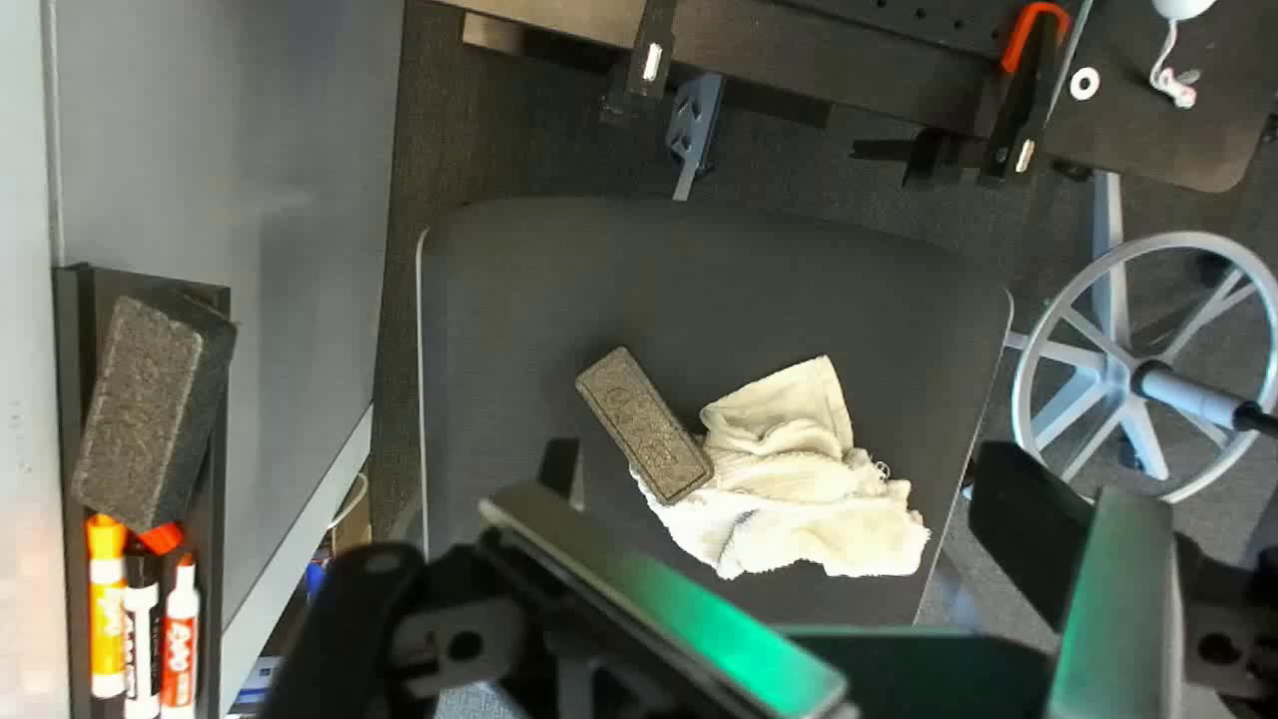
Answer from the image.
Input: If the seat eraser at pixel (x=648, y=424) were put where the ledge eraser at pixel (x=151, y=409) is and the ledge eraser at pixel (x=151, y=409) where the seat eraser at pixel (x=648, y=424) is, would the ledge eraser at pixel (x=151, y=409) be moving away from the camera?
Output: yes
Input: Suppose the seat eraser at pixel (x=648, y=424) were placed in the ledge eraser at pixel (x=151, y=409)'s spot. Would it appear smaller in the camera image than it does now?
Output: no
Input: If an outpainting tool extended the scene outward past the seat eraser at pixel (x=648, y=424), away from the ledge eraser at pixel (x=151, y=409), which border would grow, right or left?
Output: right
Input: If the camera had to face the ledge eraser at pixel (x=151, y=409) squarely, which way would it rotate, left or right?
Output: left
